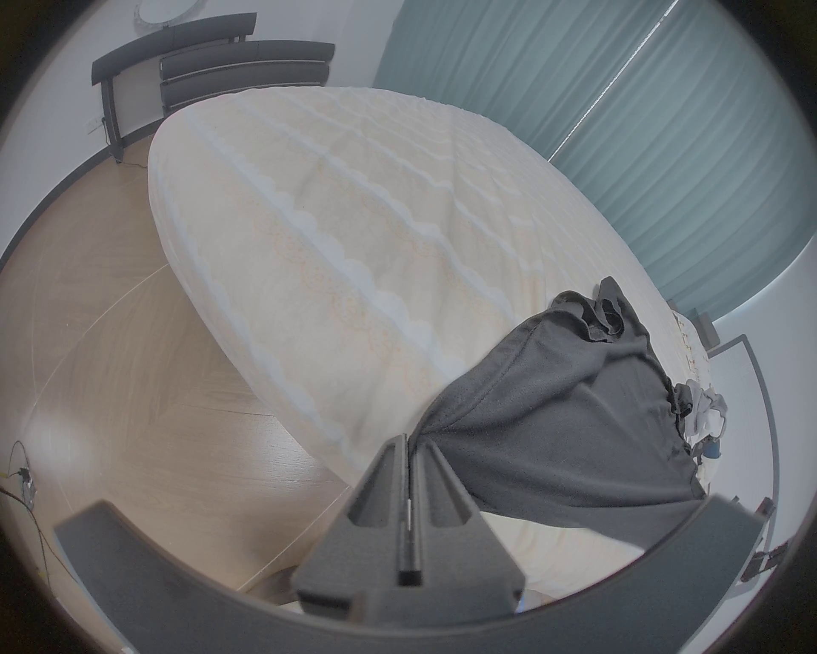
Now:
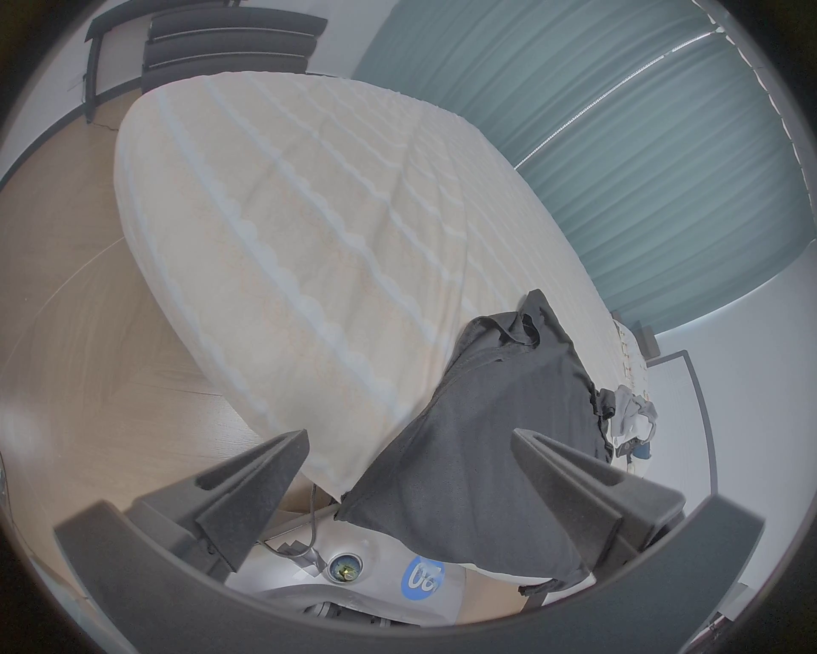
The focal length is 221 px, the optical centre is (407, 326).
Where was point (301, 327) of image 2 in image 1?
[382, 328]
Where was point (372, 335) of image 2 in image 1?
[466, 335]
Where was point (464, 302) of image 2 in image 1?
[548, 294]
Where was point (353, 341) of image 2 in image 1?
[446, 342]
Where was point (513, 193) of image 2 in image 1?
[555, 184]
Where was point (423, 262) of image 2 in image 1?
[500, 252]
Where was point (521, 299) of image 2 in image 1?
[594, 288]
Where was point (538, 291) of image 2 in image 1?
[610, 280]
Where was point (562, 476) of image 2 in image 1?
on the gripper
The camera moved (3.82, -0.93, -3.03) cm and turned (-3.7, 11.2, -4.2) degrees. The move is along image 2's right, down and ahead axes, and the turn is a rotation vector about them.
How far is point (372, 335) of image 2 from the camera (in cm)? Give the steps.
In image 1: (466, 335)
Lens distortion: small
Corrected for the turn = (466, 335) rotated by (3.7, -11.2, 4.2) degrees = (421, 323)
Parallax in x = 421 - 372 = 49 px
Pixels from centre = 421 - 407 = 14 px
Depth = (focal length * move right - pixels from centre * move ahead) / parallax = (221 * 3.82 - 14 * (-3.03)) / 49 = (844.22 - (-42.42)) / 49 = 886.64 / 49 = 18.1 cm
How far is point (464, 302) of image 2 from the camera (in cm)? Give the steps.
In image 1: (548, 294)
Lens distortion: too large to triangulate
Depth by eye: about 25.5 cm
